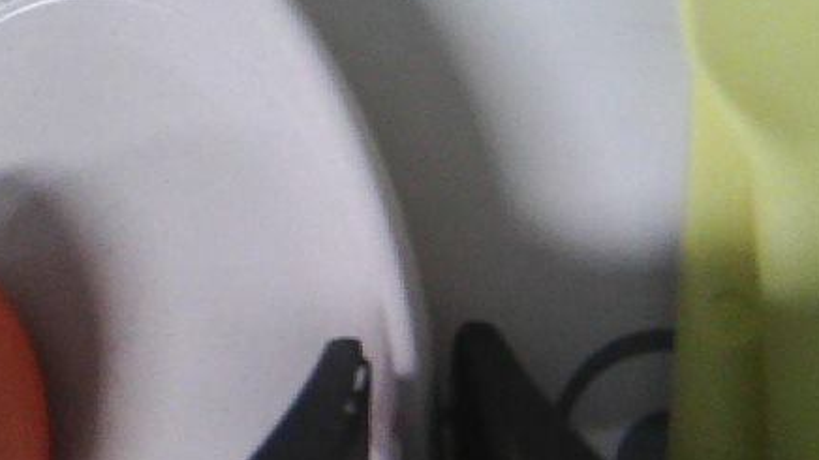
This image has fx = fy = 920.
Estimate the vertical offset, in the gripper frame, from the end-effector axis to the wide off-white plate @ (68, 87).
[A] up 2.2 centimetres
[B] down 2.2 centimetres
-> [A] up 2.2 centimetres
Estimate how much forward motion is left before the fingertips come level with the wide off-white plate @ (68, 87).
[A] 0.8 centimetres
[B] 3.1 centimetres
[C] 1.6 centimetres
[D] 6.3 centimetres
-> [D] 6.3 centimetres
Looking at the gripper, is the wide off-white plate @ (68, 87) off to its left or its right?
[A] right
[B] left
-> [B] left
